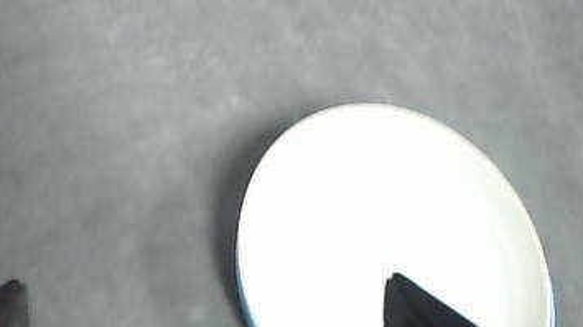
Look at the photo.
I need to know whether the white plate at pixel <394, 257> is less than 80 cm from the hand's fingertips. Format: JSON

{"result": true}

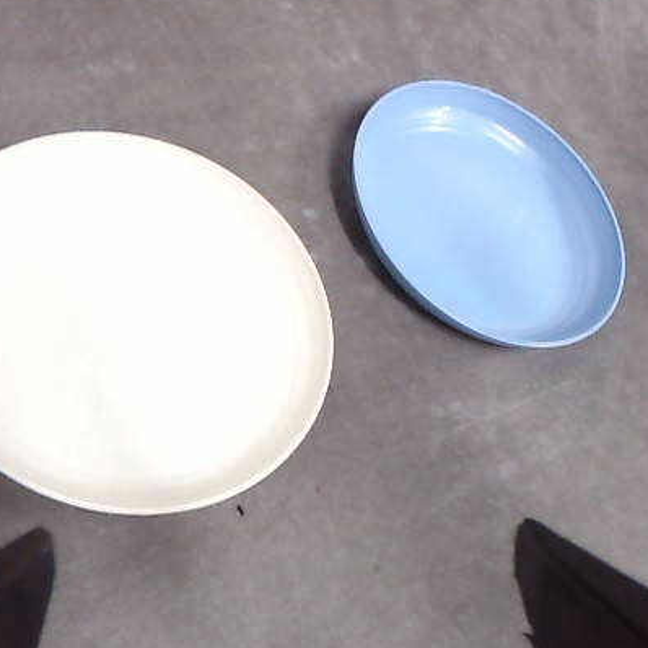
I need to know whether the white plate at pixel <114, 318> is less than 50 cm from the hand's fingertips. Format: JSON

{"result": true}

